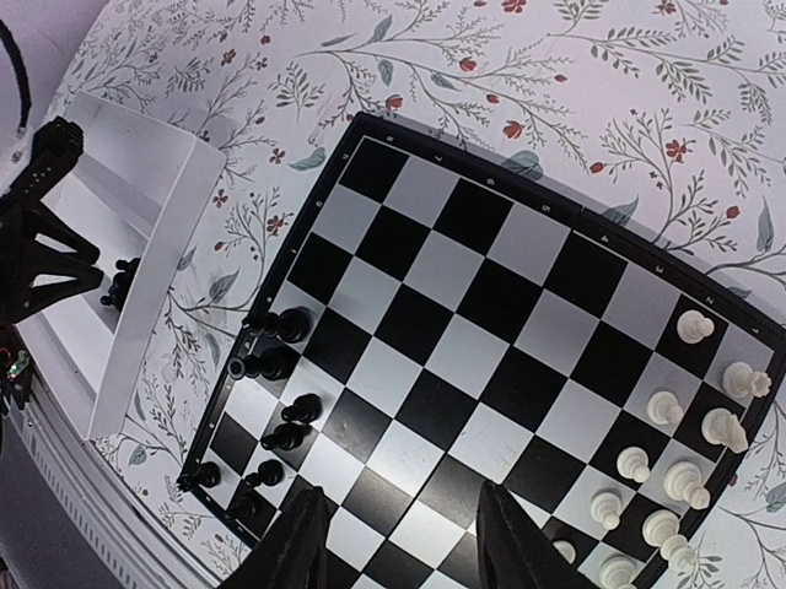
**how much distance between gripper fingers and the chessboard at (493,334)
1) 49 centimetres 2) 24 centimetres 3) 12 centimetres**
3)

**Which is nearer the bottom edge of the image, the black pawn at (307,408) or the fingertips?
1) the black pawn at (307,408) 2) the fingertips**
2)

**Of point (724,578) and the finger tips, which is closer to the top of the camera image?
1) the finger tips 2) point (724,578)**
1)

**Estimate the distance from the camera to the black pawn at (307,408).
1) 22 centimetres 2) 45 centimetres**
1)

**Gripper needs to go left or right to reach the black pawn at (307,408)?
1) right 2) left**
2)

